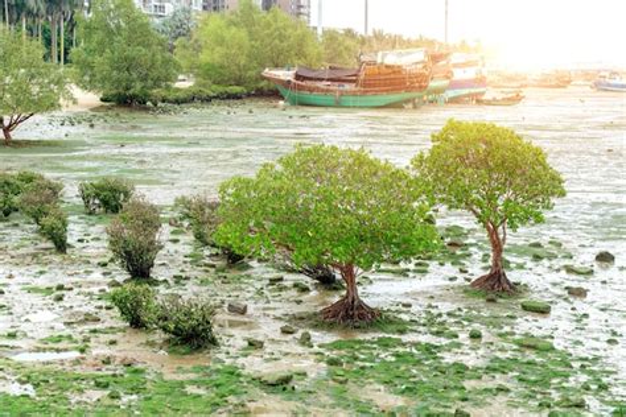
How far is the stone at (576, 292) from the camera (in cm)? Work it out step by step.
Endpoints: (565, 288), (587, 290)
Real size ≈ 41.3 cm
Apparent size = √((587 - 565)² + (290 - 288)²) = 22 px
Focal length ≈ 1010 px
Distance from the camera = focal length × real size / apparent size = 1010 × 41.3 / 22 = 1896.0 cm
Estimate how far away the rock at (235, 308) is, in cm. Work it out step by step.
Endpoints: (227, 306), (247, 310)
Real size ≈ 35.2 cm
Apparent size = √((247 - 227)² + (310 - 306)²) = 20 px
Distance from the camera = focal length × real size / apparent size = 1010 × 35.2 / 20 = 1777.6 cm
